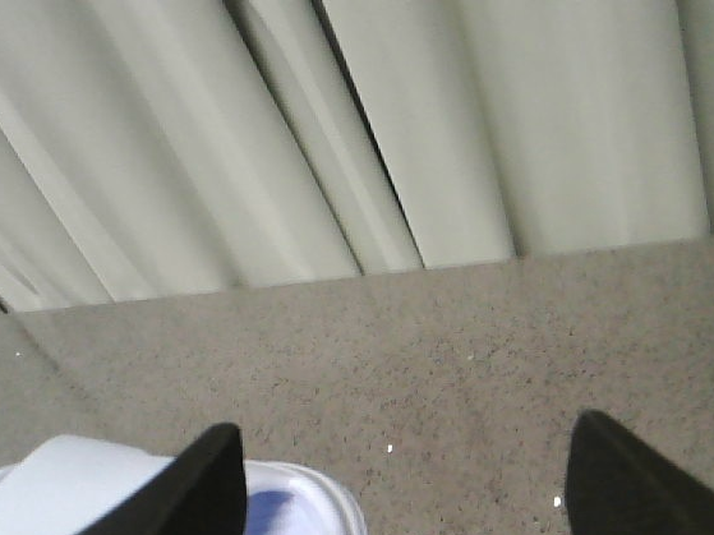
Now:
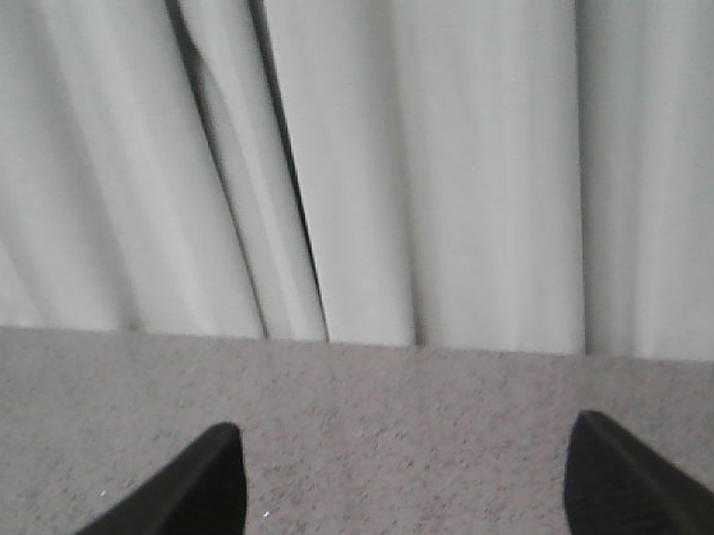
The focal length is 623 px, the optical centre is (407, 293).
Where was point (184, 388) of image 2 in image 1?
[292, 336]
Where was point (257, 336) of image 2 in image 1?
[353, 274]
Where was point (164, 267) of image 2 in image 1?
[251, 220]
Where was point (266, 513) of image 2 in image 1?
[389, 447]
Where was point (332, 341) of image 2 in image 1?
[428, 267]
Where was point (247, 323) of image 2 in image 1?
[341, 263]
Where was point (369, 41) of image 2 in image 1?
out of view
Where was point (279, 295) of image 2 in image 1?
[366, 229]
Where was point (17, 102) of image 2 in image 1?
[80, 81]
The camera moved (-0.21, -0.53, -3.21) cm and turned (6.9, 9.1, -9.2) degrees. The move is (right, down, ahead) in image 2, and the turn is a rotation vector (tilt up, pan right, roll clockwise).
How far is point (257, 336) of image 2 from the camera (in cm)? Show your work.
In image 1: (353, 274)
Lens distortion: small
Corrected for the turn = (353, 274) rotated by (-6.9, -9.1, 9.2) degrees = (249, 333)
Shift in x = 249 - 257 = -8 px, too small to triangulate
Depth ≈ 70.2 cm
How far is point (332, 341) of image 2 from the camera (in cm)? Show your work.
In image 1: (428, 267)
Lens distortion: small
Corrected for the turn = (428, 267) rotated by (-6.9, -9.1, 9.2) degrees = (327, 338)
Shift in x = 327 - 332 = -5 px, too small to triangulate
Depth ≈ 67.5 cm
